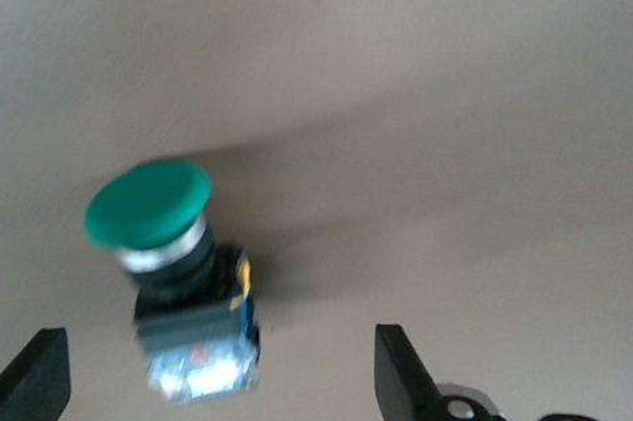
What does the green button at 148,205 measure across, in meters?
0.038
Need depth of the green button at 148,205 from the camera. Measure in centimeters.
15.4
